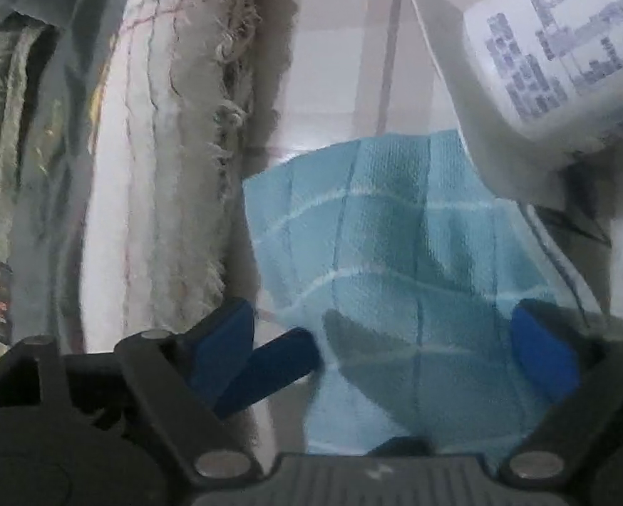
> If I drew a straight line from the white wrapped roll at [597, 31] to pixel [603, 398], how long would it be?
[1] 3.8 cm
[2] 7.6 cm
[3] 1.9 cm
[4] 0.9 cm
[2]
> Compare the depth of the white wrapped roll at [597, 31] and pixel [398, 75]. Which is farther?
[1] pixel [398, 75]
[2] the white wrapped roll at [597, 31]
[1]
> In this photo, does pixel [130, 89] lie less than 18 cm from the point the shot was taken from?
[1] No
[2] Yes
[1]
> How far is pixel [499, 345] from pixel [130, 89]?
[1] 9.7 cm
[2] 40.6 cm
[3] 19.8 cm
[3]
> How much distance separates the camera from pixel [603, 398]?
[1] 2.9 cm
[2] 6.4 cm
[2]
